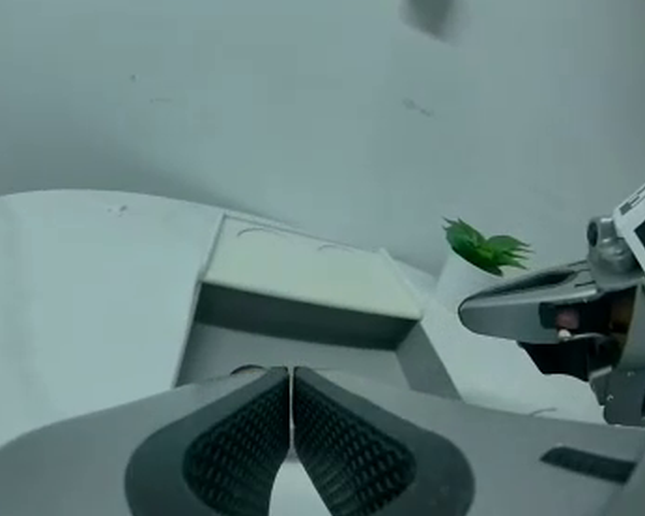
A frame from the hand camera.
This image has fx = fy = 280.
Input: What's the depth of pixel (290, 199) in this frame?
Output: 57.9 cm
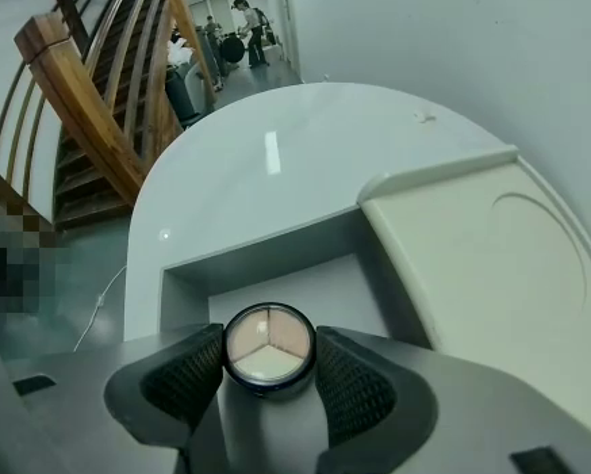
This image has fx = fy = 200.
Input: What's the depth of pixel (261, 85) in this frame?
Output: 261.1 cm
